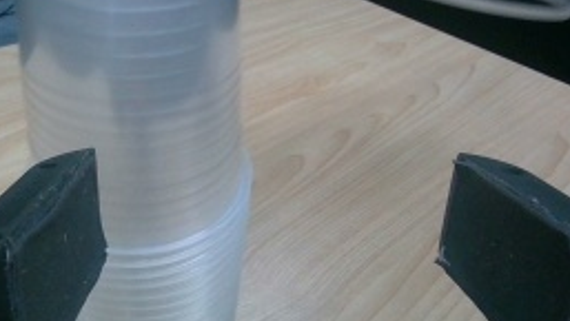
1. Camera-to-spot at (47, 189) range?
7.7 cm
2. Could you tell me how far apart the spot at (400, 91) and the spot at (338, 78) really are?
5.1 cm
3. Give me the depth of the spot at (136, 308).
14.2 cm
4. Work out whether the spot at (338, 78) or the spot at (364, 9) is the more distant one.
the spot at (364, 9)
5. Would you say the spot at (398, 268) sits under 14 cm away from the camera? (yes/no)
no
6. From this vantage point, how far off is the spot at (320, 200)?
28.8 cm
